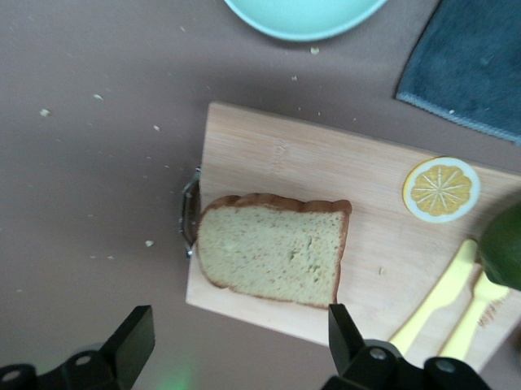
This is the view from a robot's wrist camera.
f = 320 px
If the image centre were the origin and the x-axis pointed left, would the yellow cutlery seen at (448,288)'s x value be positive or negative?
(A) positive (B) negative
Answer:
B
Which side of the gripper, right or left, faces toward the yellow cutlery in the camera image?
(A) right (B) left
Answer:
A
